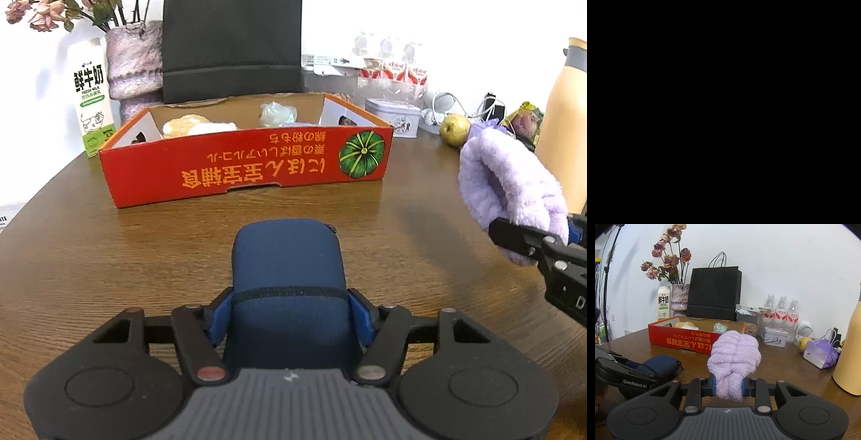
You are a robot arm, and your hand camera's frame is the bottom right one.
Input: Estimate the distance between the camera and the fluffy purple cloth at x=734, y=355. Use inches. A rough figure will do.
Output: 5 in.
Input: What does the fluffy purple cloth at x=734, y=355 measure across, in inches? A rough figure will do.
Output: 2 in.
